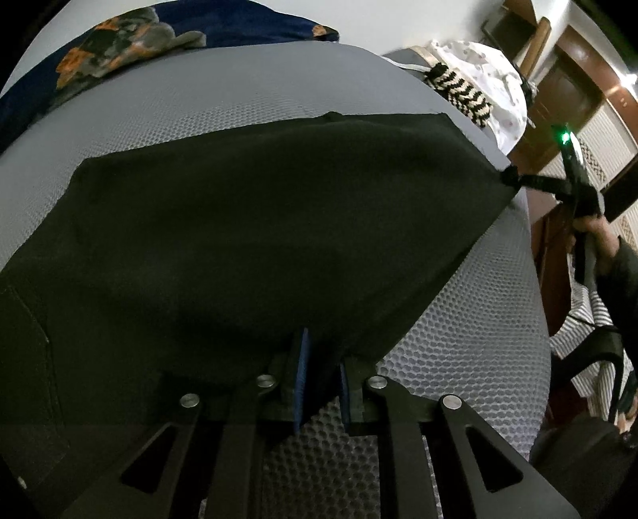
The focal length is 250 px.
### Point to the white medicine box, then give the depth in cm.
I don't see a white medicine box.

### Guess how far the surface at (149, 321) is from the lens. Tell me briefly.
The range from the camera to the surface at (149, 321) is 10.4 cm.

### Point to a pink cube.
I don't see the pink cube anywhere in the frame.

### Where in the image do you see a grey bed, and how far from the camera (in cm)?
(471, 319), 15.8 cm

